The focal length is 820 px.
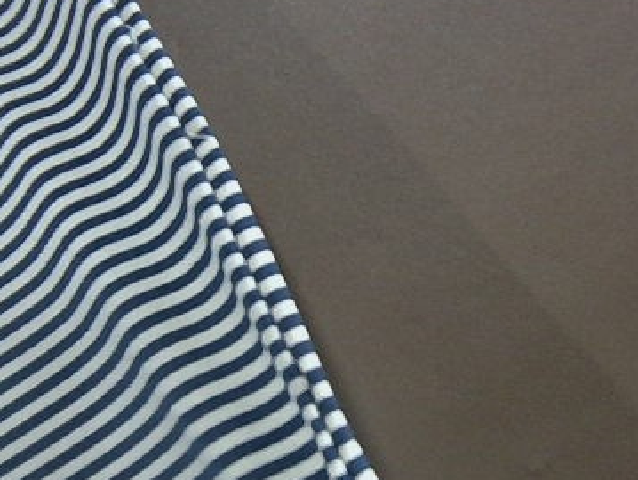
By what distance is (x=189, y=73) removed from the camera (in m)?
0.23

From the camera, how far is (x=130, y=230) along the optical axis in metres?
0.22

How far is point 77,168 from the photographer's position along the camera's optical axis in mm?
229

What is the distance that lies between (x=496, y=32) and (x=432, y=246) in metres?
0.06

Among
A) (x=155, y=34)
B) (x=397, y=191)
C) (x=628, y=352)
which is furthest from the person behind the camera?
(x=155, y=34)

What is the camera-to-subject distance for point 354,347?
0.20 meters

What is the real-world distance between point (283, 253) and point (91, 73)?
73mm

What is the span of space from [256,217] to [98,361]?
0.180ft

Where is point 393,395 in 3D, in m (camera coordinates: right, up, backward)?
(0.018, -0.038, -0.200)

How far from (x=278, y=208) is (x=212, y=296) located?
29 mm

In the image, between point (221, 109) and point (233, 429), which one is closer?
point (233, 429)

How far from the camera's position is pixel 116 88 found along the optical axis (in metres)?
0.23

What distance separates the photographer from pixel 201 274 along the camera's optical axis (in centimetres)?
21.1

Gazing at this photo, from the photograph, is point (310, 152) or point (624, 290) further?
point (310, 152)

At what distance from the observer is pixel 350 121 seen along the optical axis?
0.22 meters

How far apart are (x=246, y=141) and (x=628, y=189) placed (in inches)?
3.91

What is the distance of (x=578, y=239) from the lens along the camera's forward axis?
197 mm

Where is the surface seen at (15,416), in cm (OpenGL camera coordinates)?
(-7.9, -4.6, -21.9)

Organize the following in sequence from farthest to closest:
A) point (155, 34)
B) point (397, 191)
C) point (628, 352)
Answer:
point (155, 34), point (397, 191), point (628, 352)

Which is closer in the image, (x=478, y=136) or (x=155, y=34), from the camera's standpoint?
(x=478, y=136)

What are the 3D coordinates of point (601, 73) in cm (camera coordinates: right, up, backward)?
(7.1, 4.2, -20.4)

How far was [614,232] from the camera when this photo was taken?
195 mm

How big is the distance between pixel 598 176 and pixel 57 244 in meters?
0.14
